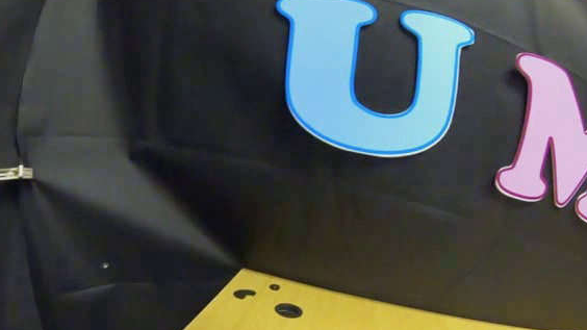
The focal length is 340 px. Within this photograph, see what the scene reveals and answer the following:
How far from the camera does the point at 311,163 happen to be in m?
0.605

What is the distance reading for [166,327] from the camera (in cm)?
65.7

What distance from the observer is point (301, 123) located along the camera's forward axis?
22.82 inches

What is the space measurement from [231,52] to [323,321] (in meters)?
0.588

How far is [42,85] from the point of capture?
50.9 cm

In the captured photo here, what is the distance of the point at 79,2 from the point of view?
54.7 centimetres

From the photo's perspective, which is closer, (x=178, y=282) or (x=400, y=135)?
(x=400, y=135)

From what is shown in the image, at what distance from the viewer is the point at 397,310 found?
64.5 cm

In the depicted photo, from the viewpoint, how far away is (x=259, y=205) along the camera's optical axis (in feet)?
2.138

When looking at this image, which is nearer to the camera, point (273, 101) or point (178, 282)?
point (273, 101)

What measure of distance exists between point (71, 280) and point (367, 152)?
0.655 metres

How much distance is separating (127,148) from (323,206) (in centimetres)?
42.3

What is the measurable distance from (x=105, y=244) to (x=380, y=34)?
0.710 m

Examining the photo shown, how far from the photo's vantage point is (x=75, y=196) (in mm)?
556

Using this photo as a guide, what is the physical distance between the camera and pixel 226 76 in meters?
0.591

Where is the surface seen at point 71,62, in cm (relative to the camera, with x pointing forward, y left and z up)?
(55.2, 43.0, 26.9)

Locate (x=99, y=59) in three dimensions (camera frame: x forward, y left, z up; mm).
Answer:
(592, 384, 277)

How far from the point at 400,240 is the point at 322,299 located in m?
0.217

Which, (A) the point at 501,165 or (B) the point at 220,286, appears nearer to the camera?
(A) the point at 501,165

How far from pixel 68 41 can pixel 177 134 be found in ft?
1.123

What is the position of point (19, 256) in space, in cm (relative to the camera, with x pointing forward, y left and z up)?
(45.4, 51.9, -17.4)
